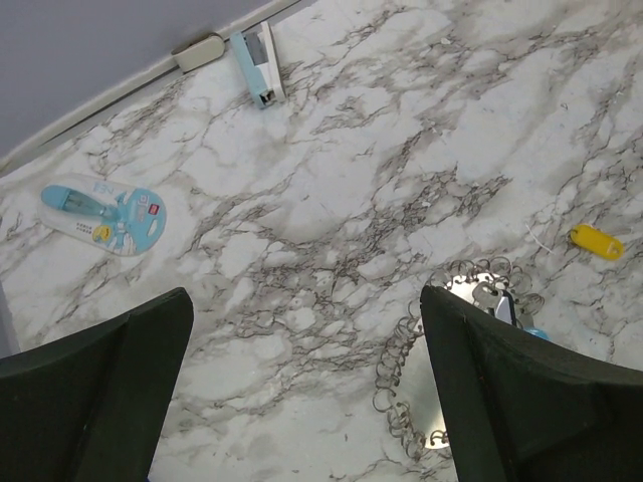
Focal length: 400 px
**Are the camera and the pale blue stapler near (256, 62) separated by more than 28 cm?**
Yes.

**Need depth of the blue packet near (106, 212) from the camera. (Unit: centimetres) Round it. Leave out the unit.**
45

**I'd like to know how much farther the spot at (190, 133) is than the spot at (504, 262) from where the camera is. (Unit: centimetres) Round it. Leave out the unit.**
9

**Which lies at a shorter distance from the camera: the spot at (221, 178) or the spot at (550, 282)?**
spot at (550, 282)

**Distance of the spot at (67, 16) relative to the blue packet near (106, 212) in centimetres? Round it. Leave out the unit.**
21

